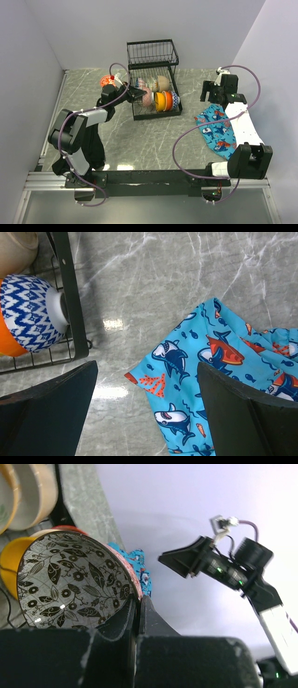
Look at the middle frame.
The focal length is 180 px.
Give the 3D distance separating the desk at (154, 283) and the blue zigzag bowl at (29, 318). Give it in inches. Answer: Roughly 7.8 inches
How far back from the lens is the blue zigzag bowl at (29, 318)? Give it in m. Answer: Roughly 0.229 metres
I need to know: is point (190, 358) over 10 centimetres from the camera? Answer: Yes
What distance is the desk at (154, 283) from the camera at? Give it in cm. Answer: Roughly 32.2 centimetres
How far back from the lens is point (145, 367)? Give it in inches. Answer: Roughly 11.6 inches
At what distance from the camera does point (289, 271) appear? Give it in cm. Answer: Roughly 30.2 centimetres
